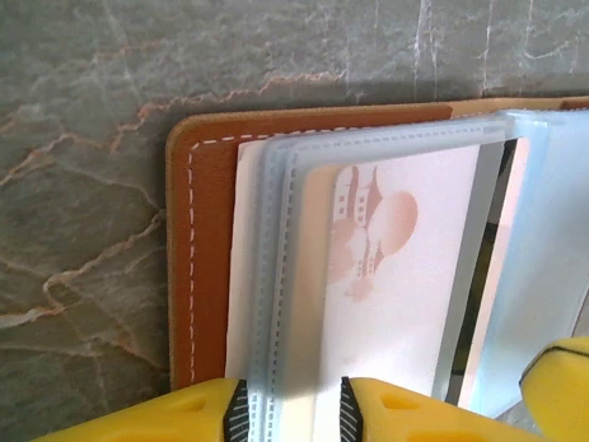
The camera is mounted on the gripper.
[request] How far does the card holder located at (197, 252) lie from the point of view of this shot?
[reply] 7.6 cm
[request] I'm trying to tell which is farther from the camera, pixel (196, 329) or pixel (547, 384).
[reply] pixel (547, 384)
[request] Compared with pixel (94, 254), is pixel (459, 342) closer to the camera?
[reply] no
